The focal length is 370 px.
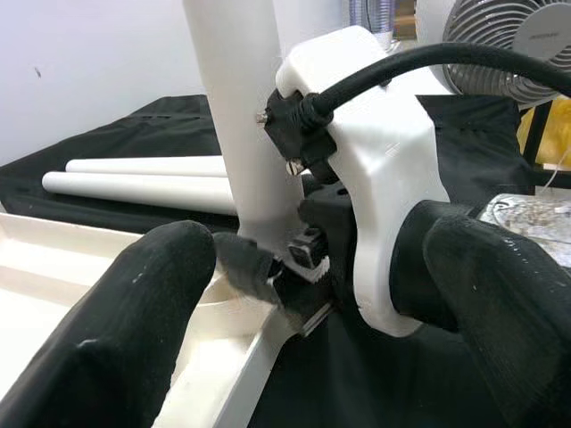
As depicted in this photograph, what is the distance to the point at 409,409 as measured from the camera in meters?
0.181

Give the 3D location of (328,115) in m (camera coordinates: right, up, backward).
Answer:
(0.011, 0.028, -0.108)

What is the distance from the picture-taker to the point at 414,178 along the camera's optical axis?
12.7cm

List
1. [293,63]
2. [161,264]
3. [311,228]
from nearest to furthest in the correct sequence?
[161,264], [293,63], [311,228]

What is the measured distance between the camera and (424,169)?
13.0 centimetres

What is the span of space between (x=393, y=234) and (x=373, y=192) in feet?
0.063

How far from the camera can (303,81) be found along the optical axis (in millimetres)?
113

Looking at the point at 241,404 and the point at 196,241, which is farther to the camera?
the point at 241,404

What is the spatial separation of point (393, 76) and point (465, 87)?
0.512 m

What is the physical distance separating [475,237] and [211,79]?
0.421 feet

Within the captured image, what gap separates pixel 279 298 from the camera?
15.8 centimetres

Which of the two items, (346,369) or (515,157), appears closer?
(346,369)

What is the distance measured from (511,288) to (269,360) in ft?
0.487

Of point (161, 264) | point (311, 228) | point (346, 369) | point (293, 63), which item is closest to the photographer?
point (161, 264)

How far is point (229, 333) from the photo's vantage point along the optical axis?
19.5cm

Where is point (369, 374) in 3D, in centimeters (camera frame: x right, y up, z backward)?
(4.3, -9.1, -19.8)

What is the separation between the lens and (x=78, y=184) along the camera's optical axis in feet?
1.267

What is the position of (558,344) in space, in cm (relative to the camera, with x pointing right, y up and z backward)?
(4.3, -2.2, -5.9)

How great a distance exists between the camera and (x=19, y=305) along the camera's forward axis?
0.869 ft

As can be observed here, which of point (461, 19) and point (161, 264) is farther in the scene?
point (461, 19)

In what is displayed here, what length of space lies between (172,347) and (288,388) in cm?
14.5

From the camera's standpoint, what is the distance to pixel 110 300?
6.2 cm

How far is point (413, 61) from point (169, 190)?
0.880 ft
